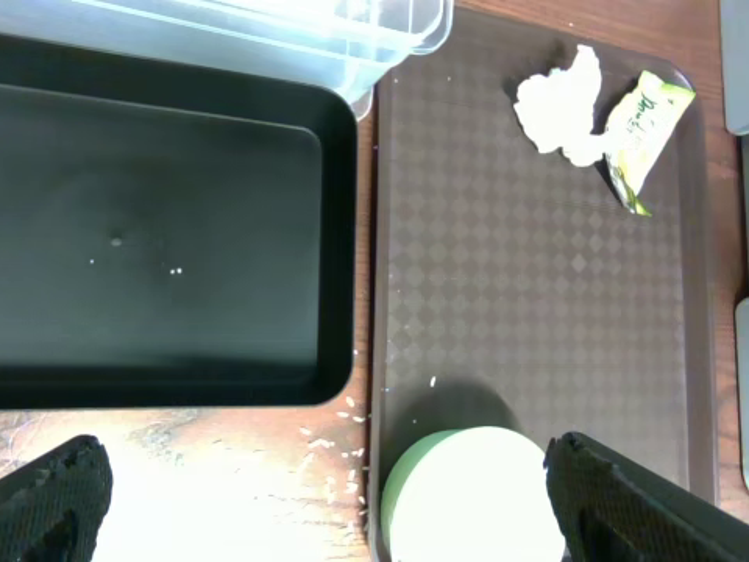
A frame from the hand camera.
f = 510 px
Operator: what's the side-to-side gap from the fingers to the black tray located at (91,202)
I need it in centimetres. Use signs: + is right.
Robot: -13.5
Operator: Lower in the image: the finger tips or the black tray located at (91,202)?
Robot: the finger tips
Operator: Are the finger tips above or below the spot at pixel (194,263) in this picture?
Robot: below
